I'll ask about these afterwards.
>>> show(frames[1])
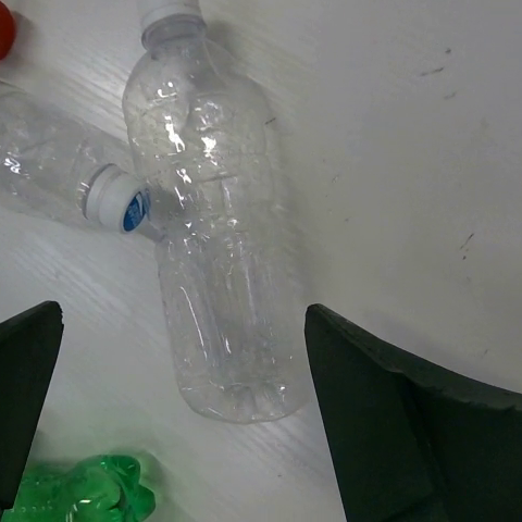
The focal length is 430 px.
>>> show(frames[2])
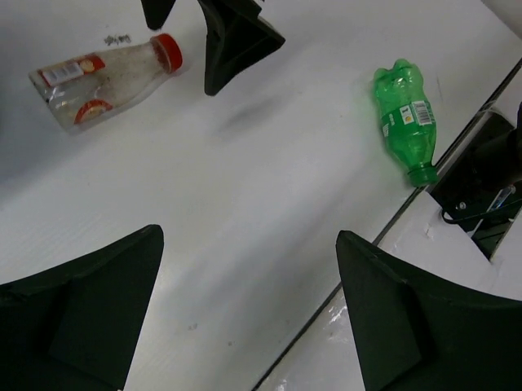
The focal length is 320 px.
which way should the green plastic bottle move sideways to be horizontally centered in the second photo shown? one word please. left
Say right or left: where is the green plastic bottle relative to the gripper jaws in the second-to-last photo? left
